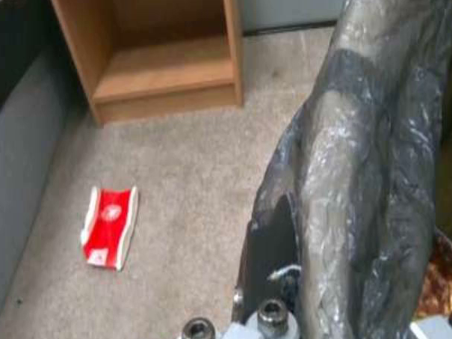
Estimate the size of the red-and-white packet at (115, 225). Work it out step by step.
True span ≈ 10.5 cm
Edge pixels: (85, 218), (133, 230)
Span in pixels = sqrt((133 - 85)^2 + (230 - 218)^2) = 49 px
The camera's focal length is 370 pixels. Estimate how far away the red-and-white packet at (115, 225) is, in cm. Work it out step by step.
Depth = focal length * true span / span in pixels = 370 * 10.5 / 49 = 79.3 cm
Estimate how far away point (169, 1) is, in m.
1.10
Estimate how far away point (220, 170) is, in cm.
81.9
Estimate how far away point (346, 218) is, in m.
0.10
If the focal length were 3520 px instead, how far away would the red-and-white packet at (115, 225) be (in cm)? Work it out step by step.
Depth = focal length * true span / span in pixels = 3520 * 10.5 / 49 = 754.3 cm
